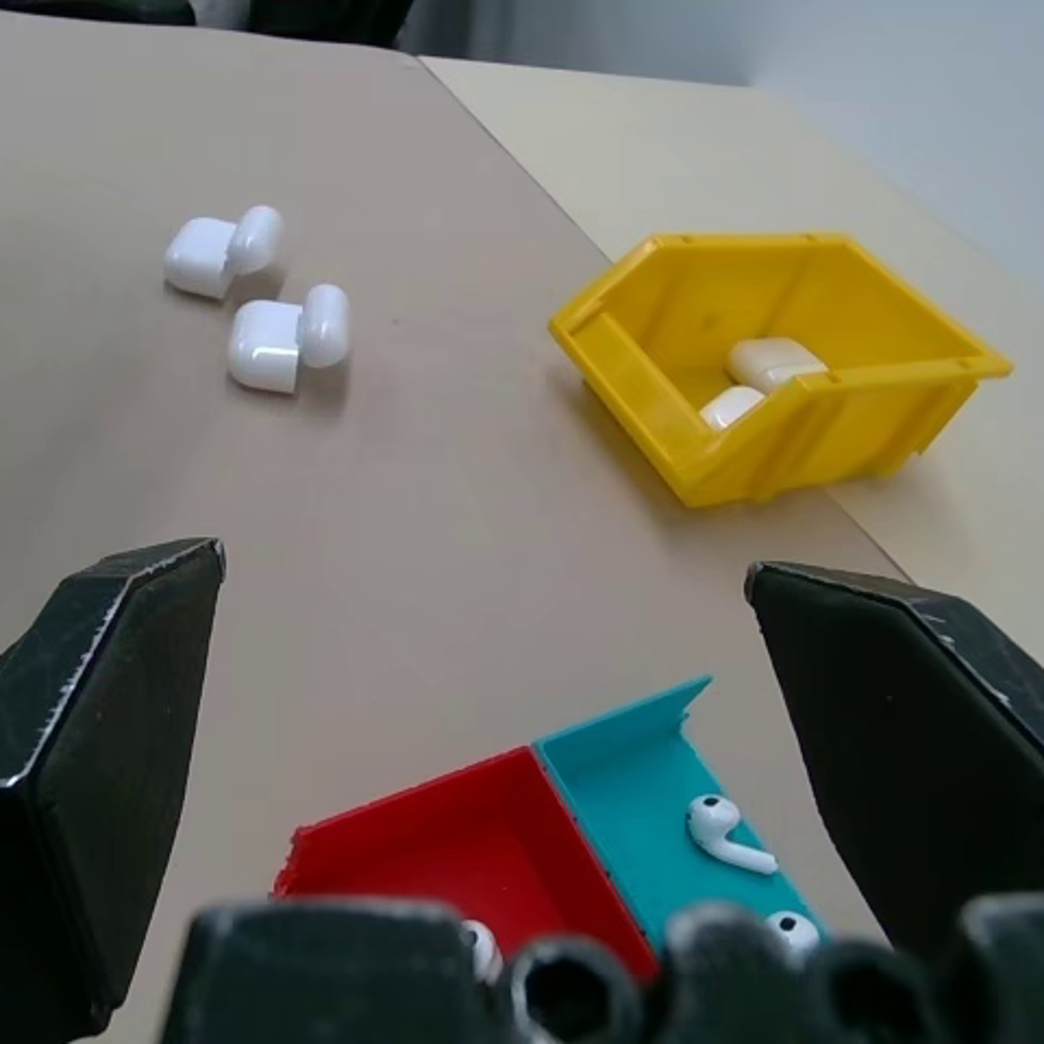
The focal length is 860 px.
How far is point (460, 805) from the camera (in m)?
0.228
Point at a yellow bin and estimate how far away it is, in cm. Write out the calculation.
Position in the image: (694, 292)
Edge pixels: (687, 235), (881, 475)
Size in the image = sqrt((881 - 687)**2 + (475 - 235)**2) = 309 px
Real size ~ 14.7 cm
Depth = focal length * real size / size in the image = 860 * 14.7 / 309 = 40.9 cm
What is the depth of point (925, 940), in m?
0.069
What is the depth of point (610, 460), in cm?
38.1
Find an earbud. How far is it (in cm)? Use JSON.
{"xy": [714, 816], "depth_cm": 25.3}
